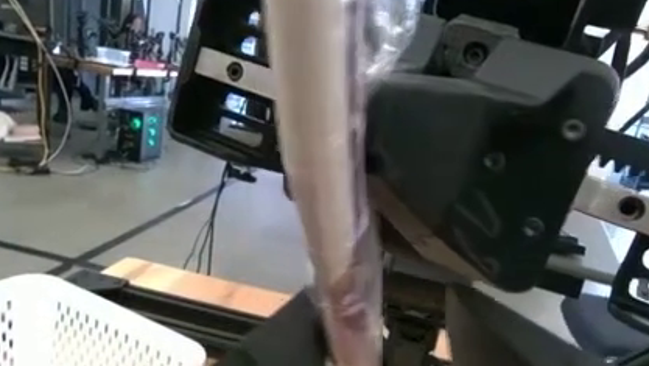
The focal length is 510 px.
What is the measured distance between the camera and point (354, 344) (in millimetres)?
89

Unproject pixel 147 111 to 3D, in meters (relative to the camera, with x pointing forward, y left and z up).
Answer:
(4.513, 1.558, 0.624)

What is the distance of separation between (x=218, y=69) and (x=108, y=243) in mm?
2844

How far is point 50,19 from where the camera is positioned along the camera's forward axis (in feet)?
13.204

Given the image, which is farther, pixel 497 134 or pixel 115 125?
pixel 115 125

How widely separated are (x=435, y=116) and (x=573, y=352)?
0.144ft

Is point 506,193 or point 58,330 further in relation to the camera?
point 58,330

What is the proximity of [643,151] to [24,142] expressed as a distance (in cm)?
453.6

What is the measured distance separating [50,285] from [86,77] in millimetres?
4371

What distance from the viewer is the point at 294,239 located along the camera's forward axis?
325.2 cm

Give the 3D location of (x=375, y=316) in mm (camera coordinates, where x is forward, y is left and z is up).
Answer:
(91, -9, -25)

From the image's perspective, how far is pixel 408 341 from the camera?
18.48 inches

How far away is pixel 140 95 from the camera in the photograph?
190.75 inches

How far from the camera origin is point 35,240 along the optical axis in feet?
8.637

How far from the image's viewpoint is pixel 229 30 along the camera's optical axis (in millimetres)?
172

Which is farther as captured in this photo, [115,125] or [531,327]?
[115,125]

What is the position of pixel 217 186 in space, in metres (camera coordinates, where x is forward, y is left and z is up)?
(4.179, 0.880, -0.031)

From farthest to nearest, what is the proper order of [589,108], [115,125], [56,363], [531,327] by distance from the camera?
1. [115,125]
2. [56,363]
3. [589,108]
4. [531,327]

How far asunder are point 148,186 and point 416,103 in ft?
13.243

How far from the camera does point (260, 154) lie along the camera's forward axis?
0.569 feet

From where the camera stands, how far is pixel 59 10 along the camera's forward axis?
4.184 metres

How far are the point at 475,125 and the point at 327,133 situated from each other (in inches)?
1.62

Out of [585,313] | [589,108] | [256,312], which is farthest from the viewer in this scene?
[585,313]
